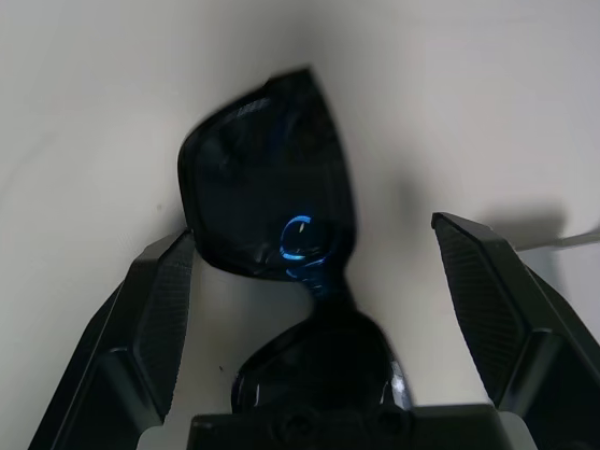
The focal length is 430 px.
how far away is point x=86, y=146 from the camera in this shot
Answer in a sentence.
The distance between the lens and point x=86, y=146 is 0.131 m.

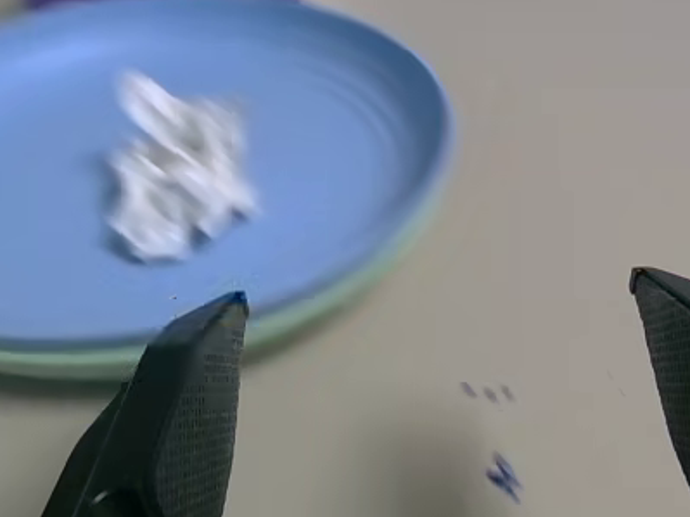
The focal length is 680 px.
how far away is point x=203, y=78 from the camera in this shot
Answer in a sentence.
The distance between the lens and point x=203, y=78 is 0.277 m.

